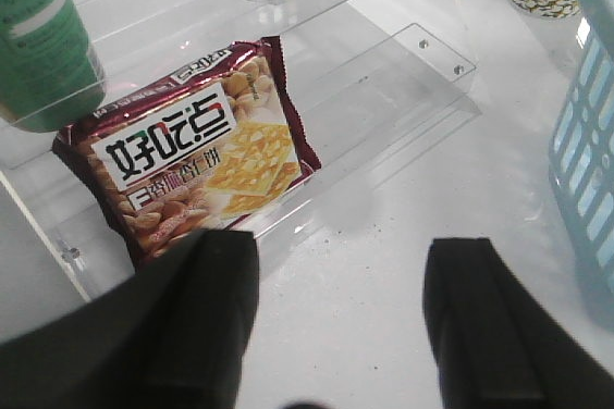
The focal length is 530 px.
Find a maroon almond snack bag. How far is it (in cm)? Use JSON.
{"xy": [189, 153], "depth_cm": 32.8}
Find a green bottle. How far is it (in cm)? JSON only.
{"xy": [49, 64], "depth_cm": 29.2}
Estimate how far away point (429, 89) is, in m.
0.50
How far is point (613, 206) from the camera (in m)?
0.33
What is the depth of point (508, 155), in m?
0.45
